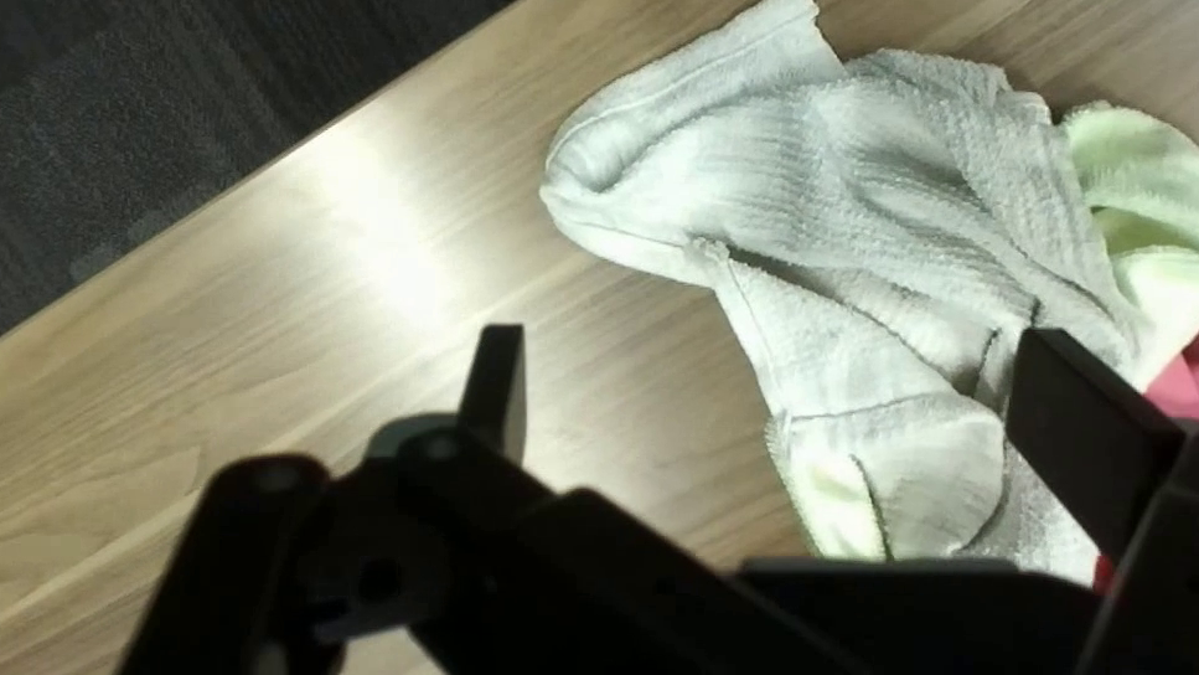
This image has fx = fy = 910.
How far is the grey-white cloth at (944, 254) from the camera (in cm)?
33.5
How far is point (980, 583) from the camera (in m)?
0.094
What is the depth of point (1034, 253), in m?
0.323
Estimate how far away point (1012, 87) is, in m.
0.400
